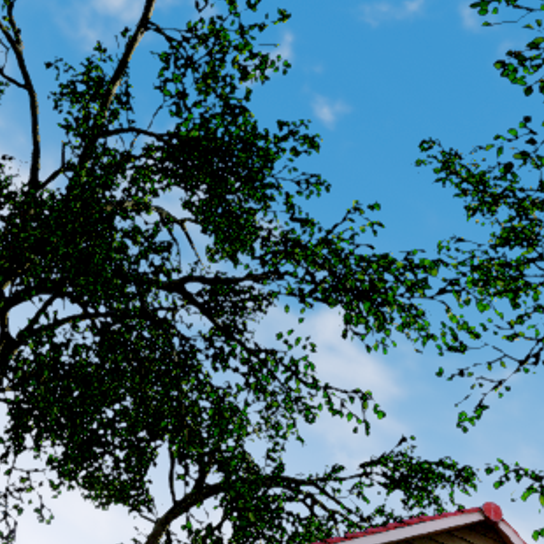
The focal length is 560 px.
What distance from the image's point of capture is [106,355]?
21748mm

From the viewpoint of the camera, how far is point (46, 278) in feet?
34.6

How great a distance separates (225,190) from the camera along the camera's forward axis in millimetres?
21156

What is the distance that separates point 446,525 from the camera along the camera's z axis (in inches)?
518

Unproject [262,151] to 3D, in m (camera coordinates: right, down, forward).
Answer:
(-0.45, -4.39, 19.82)

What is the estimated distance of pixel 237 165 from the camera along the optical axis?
20745mm

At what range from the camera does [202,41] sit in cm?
1560

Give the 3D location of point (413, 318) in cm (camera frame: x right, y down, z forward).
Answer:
(329, 91, 1551)

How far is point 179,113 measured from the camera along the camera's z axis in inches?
441

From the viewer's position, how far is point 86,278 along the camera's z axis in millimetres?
9906

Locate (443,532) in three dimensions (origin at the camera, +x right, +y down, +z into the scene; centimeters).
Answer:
(312, 488, 1336)

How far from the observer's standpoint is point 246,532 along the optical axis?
54.4 ft

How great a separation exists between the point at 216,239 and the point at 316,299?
6.90 metres
